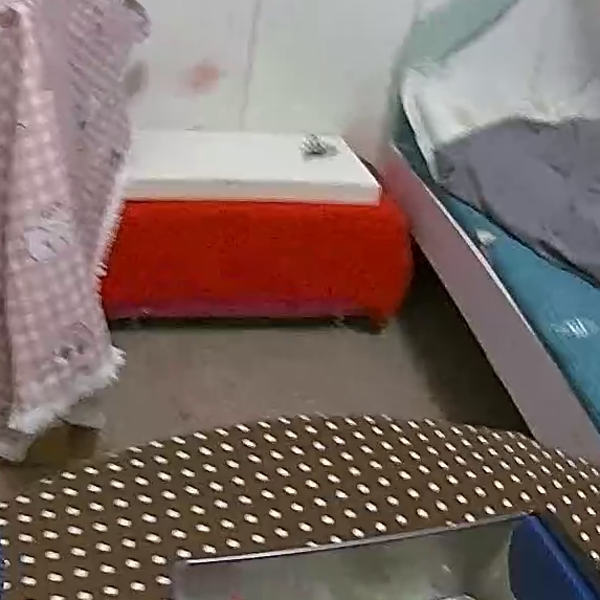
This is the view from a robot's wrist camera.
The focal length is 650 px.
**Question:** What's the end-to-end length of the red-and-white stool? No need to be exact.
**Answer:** It comes to about 0.6 m.

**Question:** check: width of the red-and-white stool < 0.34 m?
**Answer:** no

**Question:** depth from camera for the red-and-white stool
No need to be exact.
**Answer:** Estimated at 1.3 m.

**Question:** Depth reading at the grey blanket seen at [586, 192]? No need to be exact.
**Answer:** Roughly 1.2 m.

